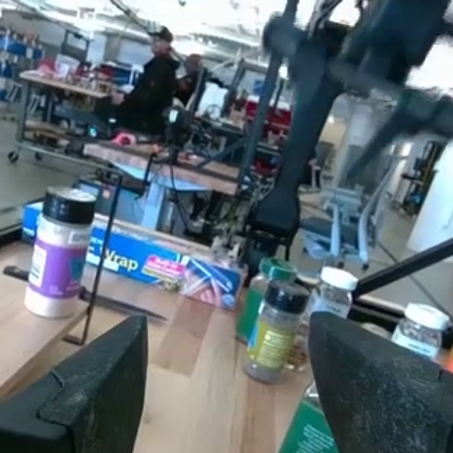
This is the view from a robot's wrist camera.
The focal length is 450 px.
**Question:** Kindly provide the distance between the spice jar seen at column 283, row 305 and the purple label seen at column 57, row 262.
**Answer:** 0.228 m

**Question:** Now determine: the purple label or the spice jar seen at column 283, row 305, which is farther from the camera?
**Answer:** the spice jar

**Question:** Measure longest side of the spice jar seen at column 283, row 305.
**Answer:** 0.110 m

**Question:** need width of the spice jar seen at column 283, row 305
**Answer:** 0.041 m

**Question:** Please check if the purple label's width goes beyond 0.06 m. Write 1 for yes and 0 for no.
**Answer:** 0

